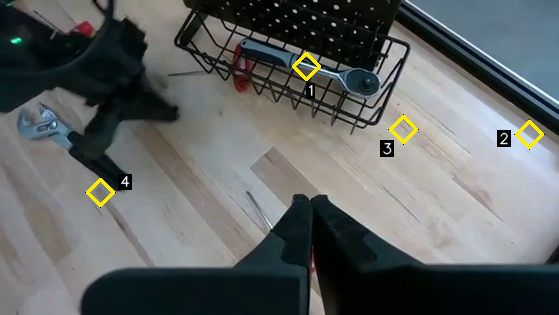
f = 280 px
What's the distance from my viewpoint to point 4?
approximately 0.378 metres
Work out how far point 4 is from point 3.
approximately 0.414 metres
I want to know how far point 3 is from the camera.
approximately 0.376 metres
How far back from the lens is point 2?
approximately 0.362 metres
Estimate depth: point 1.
approximately 0.377 metres
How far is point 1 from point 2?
approximately 0.303 metres
